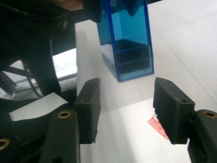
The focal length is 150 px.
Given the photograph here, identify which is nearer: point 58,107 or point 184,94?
point 184,94

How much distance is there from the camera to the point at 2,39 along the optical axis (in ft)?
0.915

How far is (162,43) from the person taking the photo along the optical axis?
0.308m

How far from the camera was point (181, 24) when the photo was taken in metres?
0.338

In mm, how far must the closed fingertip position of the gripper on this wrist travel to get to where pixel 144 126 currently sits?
109

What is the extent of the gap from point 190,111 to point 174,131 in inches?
0.55

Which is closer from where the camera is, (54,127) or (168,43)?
(54,127)

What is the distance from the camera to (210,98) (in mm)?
202

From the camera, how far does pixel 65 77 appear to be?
1.332m

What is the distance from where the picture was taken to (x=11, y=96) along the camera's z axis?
1.362 meters

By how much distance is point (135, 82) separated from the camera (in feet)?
0.836

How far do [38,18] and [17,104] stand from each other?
0.604 ft

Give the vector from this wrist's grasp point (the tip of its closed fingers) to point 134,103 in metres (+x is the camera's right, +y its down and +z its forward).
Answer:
(0.027, 0.026, 0.116)

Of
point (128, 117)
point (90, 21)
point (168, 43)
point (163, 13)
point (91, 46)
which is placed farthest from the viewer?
point (90, 21)

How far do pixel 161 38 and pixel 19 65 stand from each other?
142.1 cm

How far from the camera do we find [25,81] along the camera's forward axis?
1415 mm

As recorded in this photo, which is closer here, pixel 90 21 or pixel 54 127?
pixel 54 127

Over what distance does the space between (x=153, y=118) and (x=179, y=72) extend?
98 mm

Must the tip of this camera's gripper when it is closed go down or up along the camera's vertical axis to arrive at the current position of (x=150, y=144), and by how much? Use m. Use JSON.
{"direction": "down", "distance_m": 0.071}

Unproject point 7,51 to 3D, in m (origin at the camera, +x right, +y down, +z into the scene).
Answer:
(-0.202, -0.060, 0.299)

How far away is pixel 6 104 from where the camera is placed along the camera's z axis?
0.308m

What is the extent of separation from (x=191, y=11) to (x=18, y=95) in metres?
1.468

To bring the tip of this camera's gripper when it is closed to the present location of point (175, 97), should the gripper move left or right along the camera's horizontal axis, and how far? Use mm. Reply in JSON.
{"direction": "right", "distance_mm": 22}

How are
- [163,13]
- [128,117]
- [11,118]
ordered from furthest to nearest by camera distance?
1. [163,13]
2. [11,118]
3. [128,117]

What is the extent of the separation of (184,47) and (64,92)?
0.964 ft

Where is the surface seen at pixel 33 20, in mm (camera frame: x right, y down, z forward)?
(-131, -107, 262)

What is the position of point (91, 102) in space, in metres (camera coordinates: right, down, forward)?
(-0.009, 0.011, 0.075)
